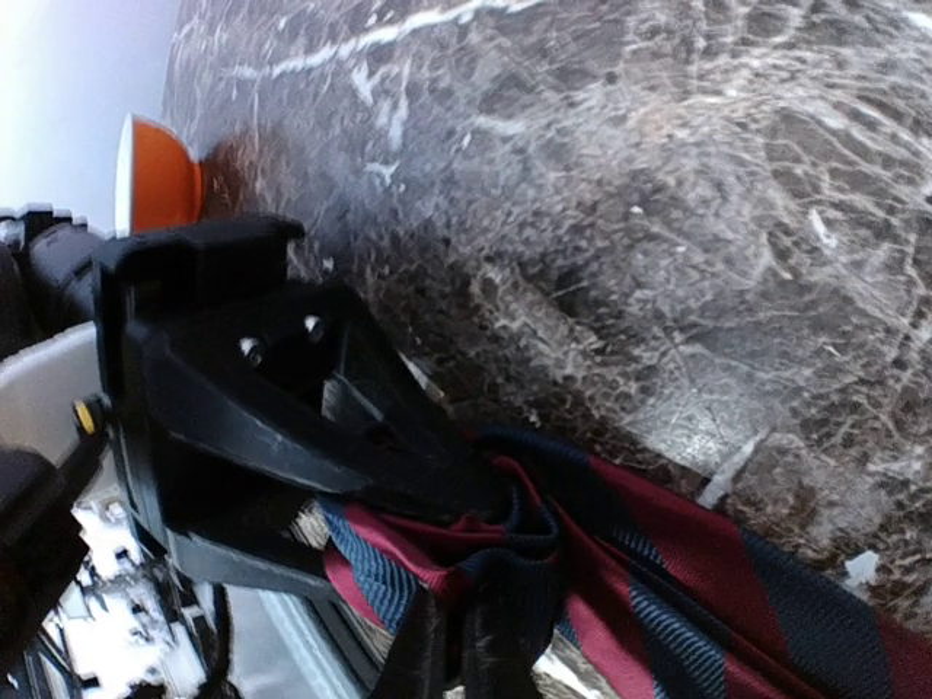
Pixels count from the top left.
**Where does the striped fabric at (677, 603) sit laterally compared with the fingertips?**
right by 44 millimeters

**So is the bowl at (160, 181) left of the fingers, or right of them?**
left

**Tell me whether the bowl is above or below the gripper axis in the wrist view, and how far.**
up by 69 millimeters

**How far forward is the bowl, measured from the fingertips along where the gripper points?**
about 230 millimeters

